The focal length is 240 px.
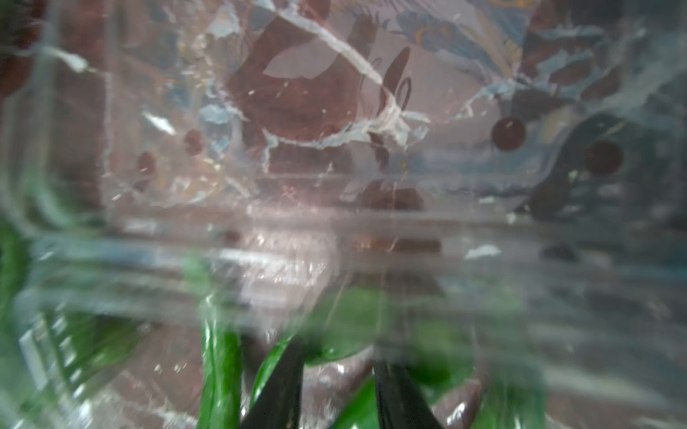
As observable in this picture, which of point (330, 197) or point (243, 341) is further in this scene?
point (243, 341)

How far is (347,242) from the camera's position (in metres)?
0.101

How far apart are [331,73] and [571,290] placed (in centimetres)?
11.4

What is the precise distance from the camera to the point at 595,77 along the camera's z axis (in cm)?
7.2

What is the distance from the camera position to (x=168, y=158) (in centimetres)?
11.1

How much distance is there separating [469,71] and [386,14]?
0.106 ft

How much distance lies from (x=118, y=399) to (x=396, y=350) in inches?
7.80

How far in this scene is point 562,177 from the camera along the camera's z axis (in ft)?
0.261

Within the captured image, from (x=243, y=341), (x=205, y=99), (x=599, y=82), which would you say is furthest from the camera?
(x=243, y=341)

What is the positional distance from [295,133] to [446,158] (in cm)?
5.7

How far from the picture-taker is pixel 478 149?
0.083 m

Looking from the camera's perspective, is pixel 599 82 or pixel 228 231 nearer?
pixel 599 82

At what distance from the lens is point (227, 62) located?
0.095 metres

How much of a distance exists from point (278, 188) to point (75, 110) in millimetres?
109

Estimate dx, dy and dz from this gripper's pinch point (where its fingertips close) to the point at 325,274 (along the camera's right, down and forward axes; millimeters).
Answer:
(-6, -24, 12)

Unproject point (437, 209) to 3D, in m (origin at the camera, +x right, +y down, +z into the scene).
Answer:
(0.037, -0.001, 0.091)

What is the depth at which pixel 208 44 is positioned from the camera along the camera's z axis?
0.311 feet

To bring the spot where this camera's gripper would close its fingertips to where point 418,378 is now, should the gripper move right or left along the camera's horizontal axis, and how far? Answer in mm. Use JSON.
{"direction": "right", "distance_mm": 32}

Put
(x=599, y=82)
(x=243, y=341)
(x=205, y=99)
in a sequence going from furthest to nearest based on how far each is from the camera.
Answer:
(x=243, y=341), (x=205, y=99), (x=599, y=82)

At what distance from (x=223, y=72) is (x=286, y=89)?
28mm

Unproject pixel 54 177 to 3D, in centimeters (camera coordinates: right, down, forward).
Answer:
(-15.4, -1.7, 13.0)

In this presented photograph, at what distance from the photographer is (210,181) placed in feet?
0.358

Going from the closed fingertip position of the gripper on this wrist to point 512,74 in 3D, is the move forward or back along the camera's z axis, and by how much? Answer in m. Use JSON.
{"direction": "back", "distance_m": 0.019}

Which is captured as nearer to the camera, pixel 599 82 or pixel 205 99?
pixel 599 82

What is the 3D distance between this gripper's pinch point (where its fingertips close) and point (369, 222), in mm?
48

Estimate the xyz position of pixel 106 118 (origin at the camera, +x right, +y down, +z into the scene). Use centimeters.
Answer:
(-10.9, -4.1, 11.4)

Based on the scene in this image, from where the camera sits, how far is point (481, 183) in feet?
0.279
